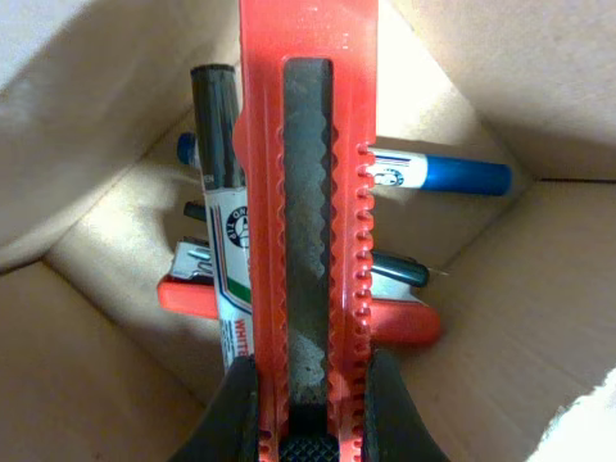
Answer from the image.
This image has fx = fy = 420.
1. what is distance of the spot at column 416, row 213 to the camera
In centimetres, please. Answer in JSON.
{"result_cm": 18.7}
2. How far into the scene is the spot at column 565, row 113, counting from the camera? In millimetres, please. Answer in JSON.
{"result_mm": 141}
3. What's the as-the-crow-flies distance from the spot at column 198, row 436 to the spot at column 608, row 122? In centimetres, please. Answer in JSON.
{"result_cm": 14.3}
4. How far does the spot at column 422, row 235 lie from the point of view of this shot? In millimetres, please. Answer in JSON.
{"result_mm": 189}
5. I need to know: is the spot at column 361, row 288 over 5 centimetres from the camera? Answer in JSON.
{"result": true}
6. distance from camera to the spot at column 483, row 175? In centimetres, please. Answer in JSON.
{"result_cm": 17.6}
